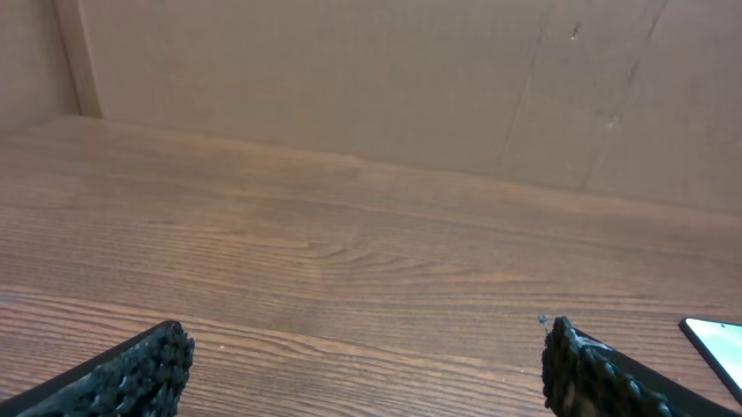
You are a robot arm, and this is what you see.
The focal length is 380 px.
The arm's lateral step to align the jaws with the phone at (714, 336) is 32 centimeters to the right.
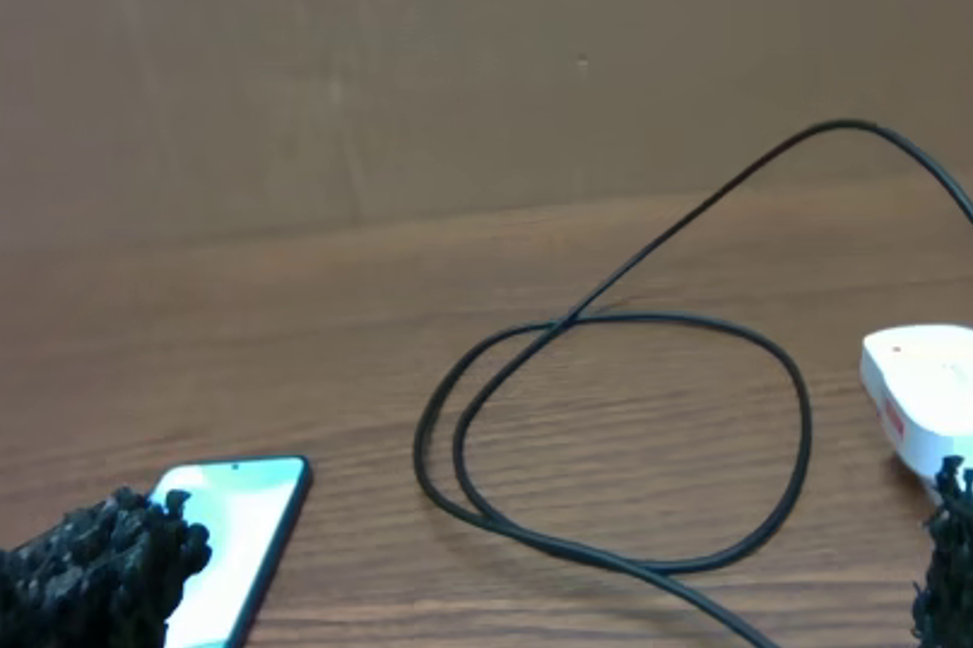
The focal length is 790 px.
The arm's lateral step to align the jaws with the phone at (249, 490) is 15 centimeters to the left.
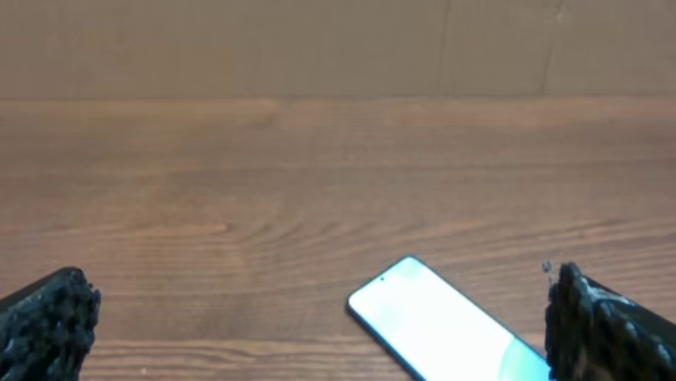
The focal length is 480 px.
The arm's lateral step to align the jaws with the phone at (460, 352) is 9 centimeters to the right.
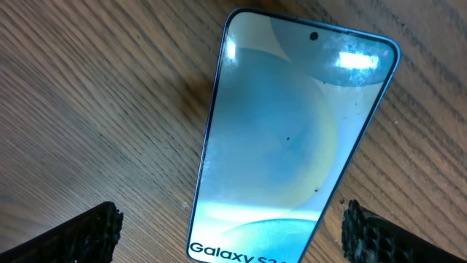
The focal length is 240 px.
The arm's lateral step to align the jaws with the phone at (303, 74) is 3 centimeters to the right.
